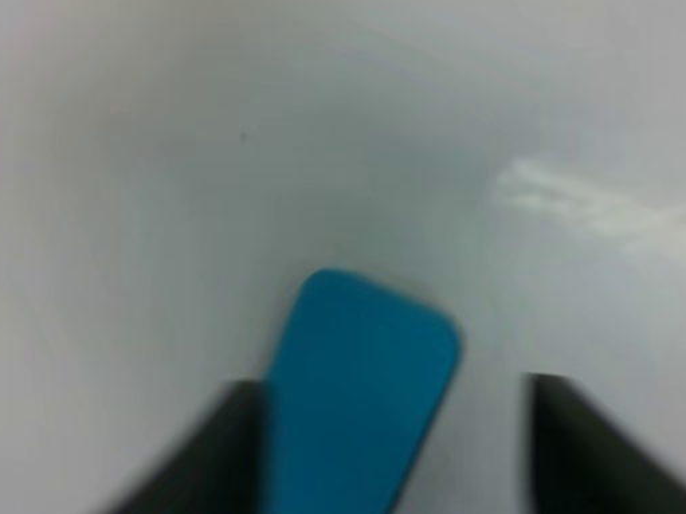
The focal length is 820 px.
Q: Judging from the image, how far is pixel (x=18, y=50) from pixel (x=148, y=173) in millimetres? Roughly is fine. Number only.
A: 73
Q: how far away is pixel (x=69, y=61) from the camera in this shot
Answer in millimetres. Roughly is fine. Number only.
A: 301
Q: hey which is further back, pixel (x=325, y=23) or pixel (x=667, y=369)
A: pixel (x=325, y=23)
